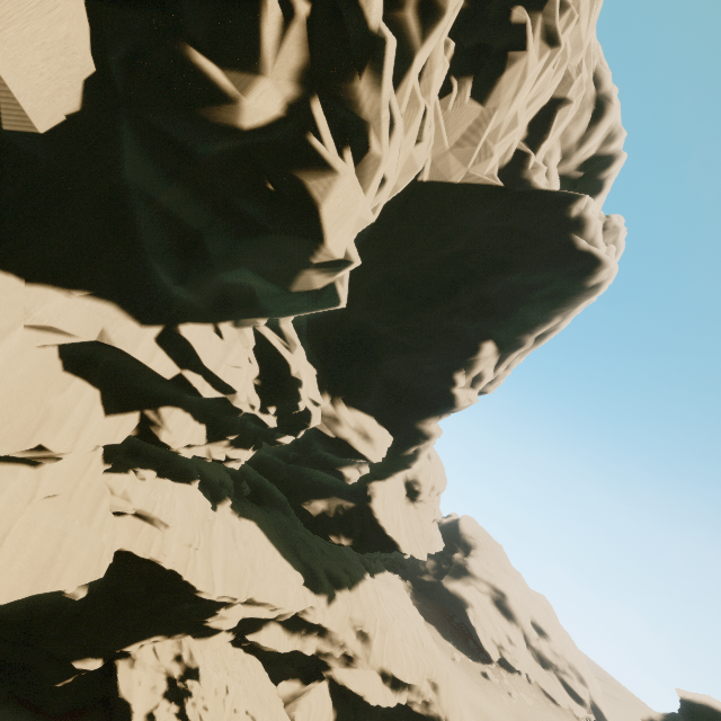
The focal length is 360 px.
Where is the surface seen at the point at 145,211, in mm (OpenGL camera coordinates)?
(-4390, 3054, -7375)

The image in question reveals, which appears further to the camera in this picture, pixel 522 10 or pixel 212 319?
pixel 522 10

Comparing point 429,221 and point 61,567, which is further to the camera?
point 429,221

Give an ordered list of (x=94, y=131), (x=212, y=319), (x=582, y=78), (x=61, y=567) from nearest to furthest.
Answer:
1. (x=94, y=131)
2. (x=61, y=567)
3. (x=212, y=319)
4. (x=582, y=78)

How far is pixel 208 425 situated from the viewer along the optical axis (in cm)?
1482

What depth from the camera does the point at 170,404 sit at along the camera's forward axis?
12164 millimetres

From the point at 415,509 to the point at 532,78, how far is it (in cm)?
3242

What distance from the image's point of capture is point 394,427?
2777 cm

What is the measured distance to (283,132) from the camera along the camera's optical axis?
22.6 ft

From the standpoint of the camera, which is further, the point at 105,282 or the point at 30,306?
the point at 105,282

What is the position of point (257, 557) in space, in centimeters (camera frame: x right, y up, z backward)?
(-605, -1154, -2116)

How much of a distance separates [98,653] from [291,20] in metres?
21.4

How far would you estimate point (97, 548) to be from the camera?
368 inches

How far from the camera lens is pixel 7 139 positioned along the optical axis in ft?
16.5

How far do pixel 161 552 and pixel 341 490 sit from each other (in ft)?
63.1

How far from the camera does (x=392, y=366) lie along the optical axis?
26.1 m

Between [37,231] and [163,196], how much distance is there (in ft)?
7.00

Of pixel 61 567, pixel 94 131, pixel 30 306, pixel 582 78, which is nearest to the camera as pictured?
pixel 94 131

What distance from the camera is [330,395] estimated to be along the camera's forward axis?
73.2ft

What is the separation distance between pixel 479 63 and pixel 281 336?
13368 mm

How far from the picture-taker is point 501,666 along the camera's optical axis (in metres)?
60.7

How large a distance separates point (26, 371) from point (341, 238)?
6558 mm

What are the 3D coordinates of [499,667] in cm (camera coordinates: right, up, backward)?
(2324, -5128, -6022)
